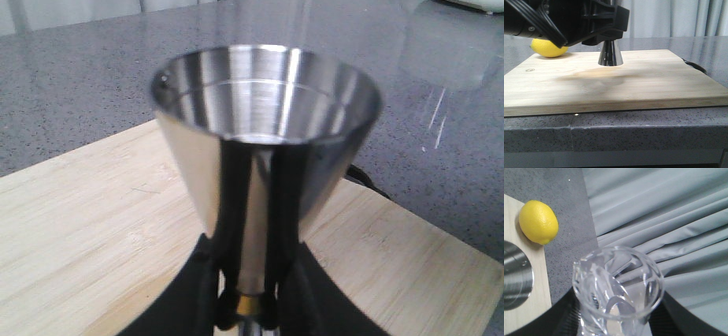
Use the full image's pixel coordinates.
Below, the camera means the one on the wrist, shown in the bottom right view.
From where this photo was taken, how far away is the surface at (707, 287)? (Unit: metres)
0.543 metres

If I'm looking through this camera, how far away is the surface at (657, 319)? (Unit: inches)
3.7 inches

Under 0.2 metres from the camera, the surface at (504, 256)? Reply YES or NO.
YES

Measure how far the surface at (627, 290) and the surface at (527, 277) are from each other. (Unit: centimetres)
7.9 centimetres

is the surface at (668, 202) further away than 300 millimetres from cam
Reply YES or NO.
YES

